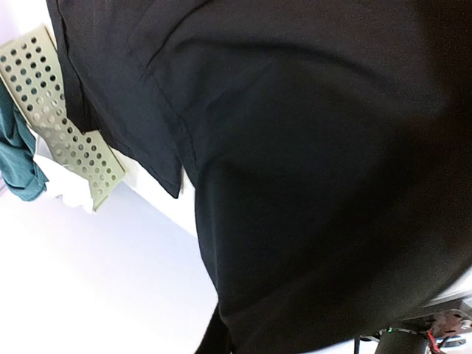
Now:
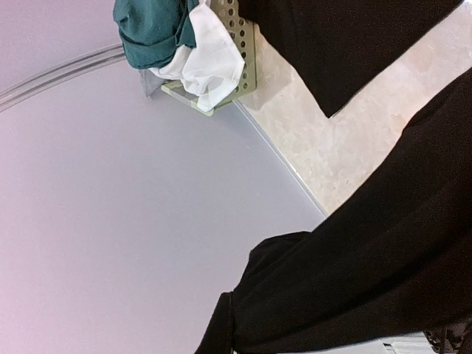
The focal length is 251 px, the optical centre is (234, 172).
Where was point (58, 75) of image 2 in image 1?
out of view
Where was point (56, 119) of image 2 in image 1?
out of view
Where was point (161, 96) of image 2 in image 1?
hidden
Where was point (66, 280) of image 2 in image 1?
out of view
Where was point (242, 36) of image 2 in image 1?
[89, 142]
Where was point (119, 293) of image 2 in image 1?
out of view
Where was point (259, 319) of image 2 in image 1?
on the gripper
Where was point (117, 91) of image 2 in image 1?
[35, 199]
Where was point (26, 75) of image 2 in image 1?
out of view
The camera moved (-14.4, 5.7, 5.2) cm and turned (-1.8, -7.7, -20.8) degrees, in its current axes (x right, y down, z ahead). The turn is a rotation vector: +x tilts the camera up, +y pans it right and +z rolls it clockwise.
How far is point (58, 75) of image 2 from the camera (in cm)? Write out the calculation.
In image 1: out of view, so can't triangulate
Depth by eye ≈ 42.2 cm
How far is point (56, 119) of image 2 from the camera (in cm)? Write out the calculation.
In image 1: out of view, so can't triangulate
Depth by eye ≈ 39.0 cm
